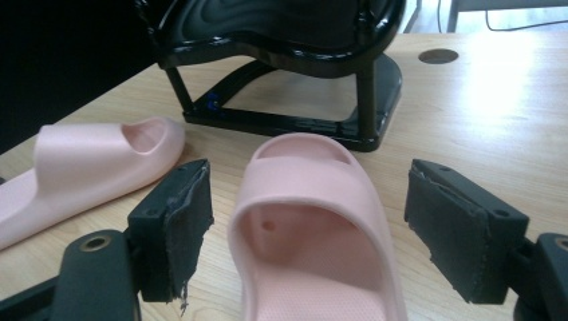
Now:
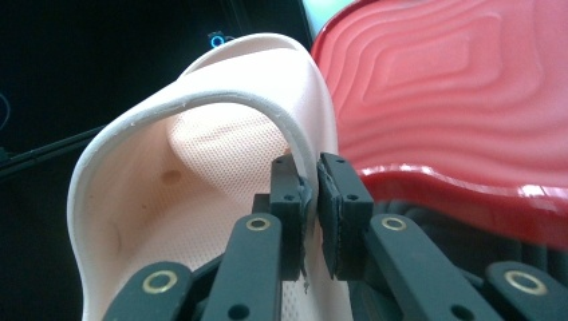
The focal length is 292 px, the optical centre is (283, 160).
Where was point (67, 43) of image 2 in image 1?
out of view
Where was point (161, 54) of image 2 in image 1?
out of view
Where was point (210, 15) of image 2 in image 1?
out of view
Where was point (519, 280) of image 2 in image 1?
on the gripper
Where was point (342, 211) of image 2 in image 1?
on the gripper
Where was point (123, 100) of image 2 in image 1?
out of view
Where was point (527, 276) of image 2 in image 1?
on the gripper
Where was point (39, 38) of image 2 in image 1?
out of view
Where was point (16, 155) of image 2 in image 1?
out of view
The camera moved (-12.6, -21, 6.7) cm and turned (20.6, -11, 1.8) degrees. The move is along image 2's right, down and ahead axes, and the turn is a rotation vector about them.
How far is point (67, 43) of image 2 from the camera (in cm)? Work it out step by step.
Match in image 1: out of view, so can't triangulate
Depth ≈ 87.6 cm
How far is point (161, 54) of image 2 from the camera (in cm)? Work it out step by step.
Match in image 1: out of view, so can't triangulate
Depth ≈ 108.7 cm
